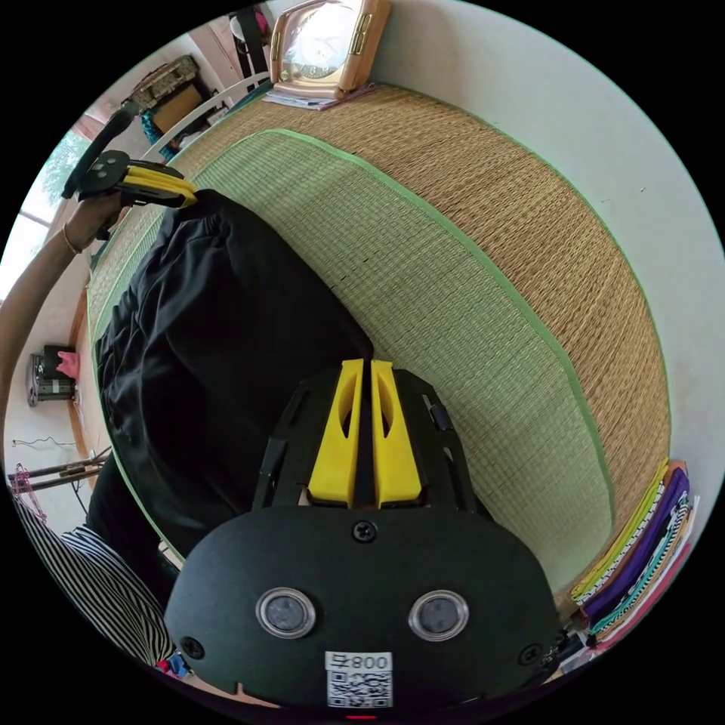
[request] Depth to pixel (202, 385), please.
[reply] 213 millimetres.
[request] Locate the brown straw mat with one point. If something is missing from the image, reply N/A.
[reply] (529, 226)
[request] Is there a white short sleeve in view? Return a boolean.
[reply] False
